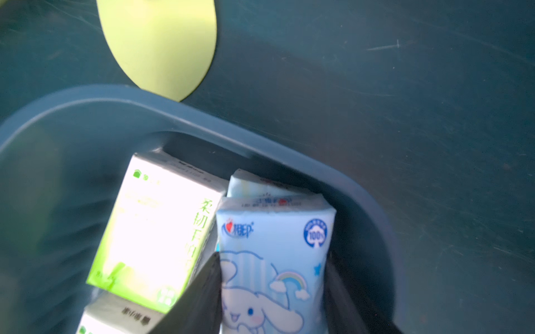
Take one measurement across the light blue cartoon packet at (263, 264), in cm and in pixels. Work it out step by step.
Physical span ≈ 4.2 cm
Endpoints: (221, 264), (324, 264)
Apparent span = 324 - 221 = 103 px
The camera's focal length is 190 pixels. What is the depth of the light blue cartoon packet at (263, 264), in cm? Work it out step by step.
Distance = focal length · physical span / apparent span = 190 · 4.2 / 103 = 7.7 cm
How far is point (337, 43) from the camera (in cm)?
13.1
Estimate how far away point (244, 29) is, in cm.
12.8
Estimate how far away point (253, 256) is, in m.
0.074
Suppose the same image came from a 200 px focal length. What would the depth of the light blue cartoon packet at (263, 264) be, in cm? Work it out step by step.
Distance = focal length · physical span / apparent span = 200 · 4.2 / 103 = 8.2 cm
